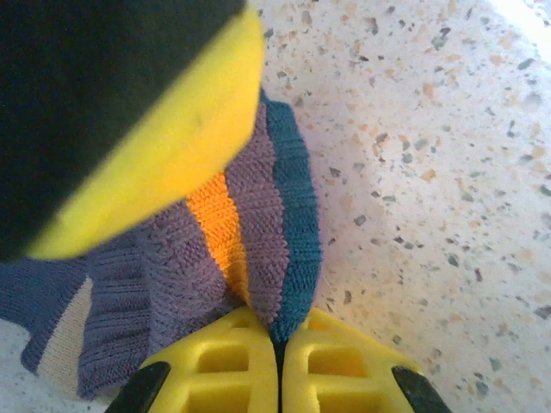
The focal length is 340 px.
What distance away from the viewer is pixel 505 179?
0.078m

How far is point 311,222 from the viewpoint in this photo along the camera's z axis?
8.1cm

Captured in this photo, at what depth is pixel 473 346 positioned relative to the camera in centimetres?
8.4

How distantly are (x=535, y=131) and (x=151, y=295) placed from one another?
0.102m

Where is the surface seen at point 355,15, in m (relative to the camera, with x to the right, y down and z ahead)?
(0.022, -0.052, 0.090)

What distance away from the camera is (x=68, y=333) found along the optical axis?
0.478 feet

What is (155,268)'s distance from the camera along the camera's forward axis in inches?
3.38

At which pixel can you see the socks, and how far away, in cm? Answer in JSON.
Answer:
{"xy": [198, 249], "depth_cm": 8.4}

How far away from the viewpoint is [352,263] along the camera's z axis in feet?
0.314

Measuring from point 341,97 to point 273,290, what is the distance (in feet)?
0.183

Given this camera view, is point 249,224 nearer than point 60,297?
Yes

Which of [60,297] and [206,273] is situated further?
[60,297]

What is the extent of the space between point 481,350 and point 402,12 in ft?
0.289

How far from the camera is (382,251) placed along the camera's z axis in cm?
9.2

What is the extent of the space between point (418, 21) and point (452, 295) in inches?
2.76

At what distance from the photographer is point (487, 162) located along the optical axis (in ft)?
0.261

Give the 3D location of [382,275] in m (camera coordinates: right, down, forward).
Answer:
(0.030, 0.019, 0.092)
